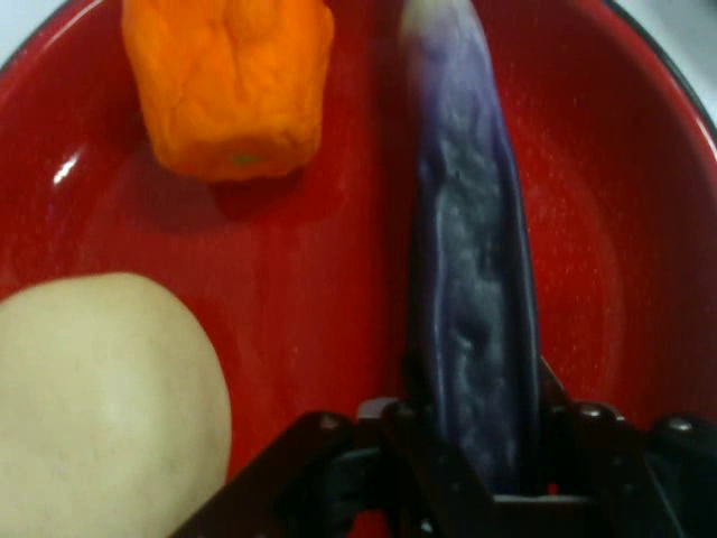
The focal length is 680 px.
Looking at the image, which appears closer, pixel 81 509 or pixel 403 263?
pixel 81 509

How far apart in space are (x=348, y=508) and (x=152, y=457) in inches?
2.70

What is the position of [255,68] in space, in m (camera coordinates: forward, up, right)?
(0.181, 0.053, -0.027)

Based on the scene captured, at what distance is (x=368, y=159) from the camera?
0.751 feet

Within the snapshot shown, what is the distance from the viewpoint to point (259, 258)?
0.227 meters

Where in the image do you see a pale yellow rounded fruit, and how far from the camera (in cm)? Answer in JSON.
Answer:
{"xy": [102, 405], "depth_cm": 17.6}

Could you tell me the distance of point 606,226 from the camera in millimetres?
217

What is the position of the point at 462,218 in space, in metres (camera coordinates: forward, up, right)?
(0.159, 0.012, 0.024)

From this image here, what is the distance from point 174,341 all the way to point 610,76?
152 millimetres

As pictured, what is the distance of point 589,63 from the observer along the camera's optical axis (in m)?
0.209

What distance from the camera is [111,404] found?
17.6 centimetres

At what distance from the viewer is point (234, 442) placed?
0.220 m

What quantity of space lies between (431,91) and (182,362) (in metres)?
0.102

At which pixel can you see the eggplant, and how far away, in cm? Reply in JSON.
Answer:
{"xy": [471, 281], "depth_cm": 15.5}

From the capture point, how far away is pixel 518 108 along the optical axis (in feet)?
0.737

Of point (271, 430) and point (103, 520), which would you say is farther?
point (271, 430)

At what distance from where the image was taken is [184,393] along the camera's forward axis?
0.191 metres

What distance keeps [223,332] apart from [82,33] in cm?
10.6

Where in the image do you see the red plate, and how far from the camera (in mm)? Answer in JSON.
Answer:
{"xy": [304, 281], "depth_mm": 225}

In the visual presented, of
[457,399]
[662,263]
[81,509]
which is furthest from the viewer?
[662,263]
